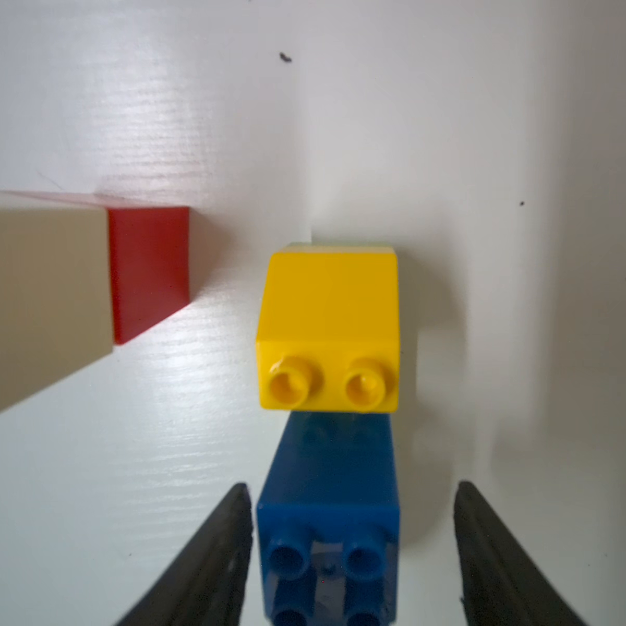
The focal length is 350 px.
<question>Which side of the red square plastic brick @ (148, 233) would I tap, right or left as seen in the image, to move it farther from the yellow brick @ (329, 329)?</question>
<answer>right</answer>
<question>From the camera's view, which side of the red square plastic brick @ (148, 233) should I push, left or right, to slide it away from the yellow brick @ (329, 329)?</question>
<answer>right</answer>
